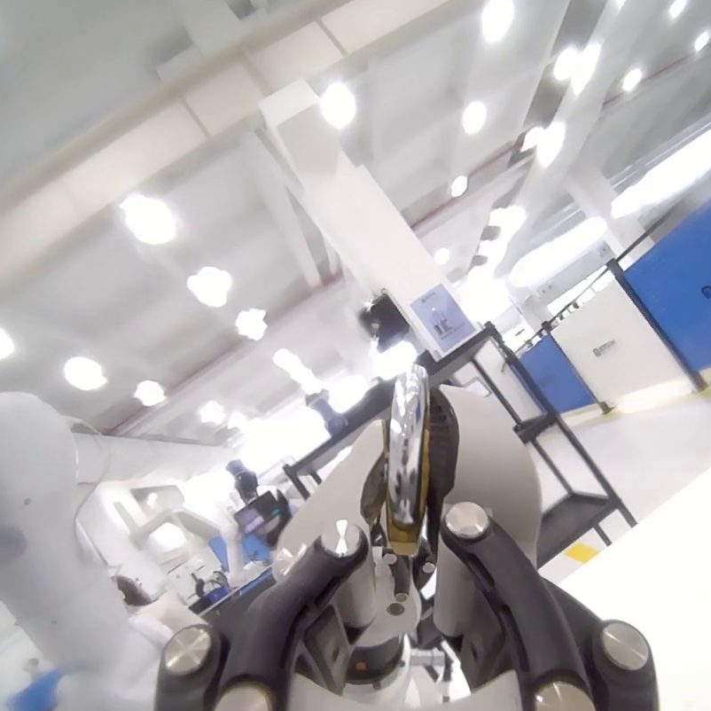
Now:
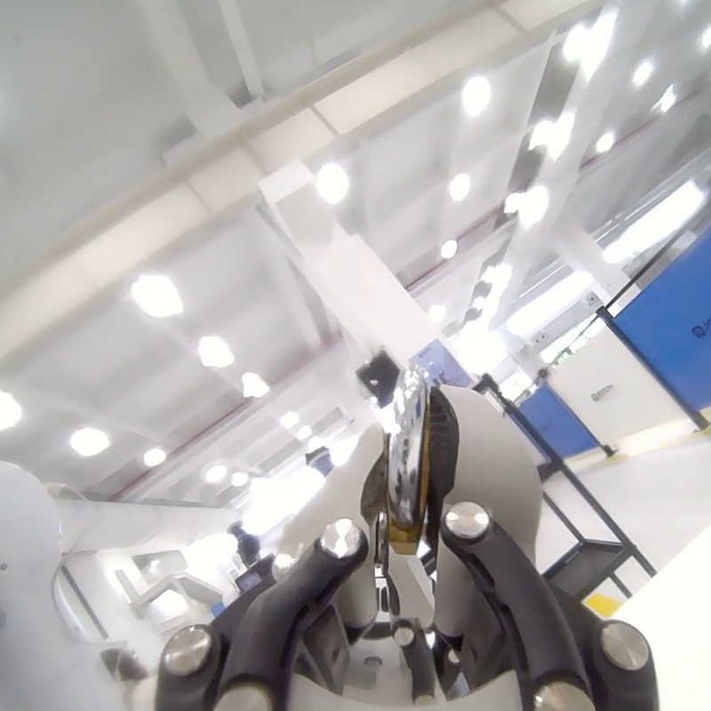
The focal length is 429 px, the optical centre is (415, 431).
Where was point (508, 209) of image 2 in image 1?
[524, 146]
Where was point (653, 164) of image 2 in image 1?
[680, 107]
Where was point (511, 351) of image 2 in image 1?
[516, 301]
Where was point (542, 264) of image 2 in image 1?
[555, 208]
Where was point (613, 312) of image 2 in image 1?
[623, 265]
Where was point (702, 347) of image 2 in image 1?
[709, 308]
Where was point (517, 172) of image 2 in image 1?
[536, 105]
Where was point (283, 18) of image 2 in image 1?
out of view
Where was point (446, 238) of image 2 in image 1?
[456, 174]
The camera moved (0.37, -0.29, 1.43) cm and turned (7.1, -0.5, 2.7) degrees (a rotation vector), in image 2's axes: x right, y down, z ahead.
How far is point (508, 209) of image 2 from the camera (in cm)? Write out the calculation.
Same point in image 1: (524, 146)
Lens distortion: too large to triangulate
Estimated depth ≈ 455.0 cm
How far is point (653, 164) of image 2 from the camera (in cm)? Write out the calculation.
Same point in image 1: (680, 107)
Lens distortion: too large to triangulate
Estimated depth ≈ 508.8 cm
